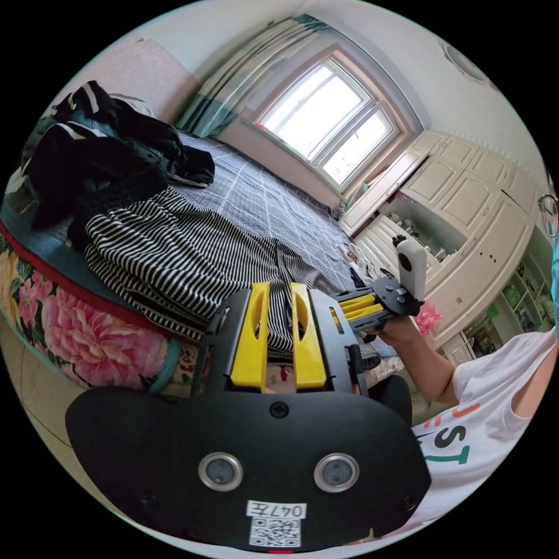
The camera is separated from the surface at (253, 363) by three inches.
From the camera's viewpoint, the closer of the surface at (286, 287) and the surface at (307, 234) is the surface at (286, 287).
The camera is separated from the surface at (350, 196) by eighty-two inches.
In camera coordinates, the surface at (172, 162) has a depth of thirteen inches.
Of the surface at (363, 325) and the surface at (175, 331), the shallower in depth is the surface at (175, 331).
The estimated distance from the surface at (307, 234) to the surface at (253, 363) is thirty-six inches.
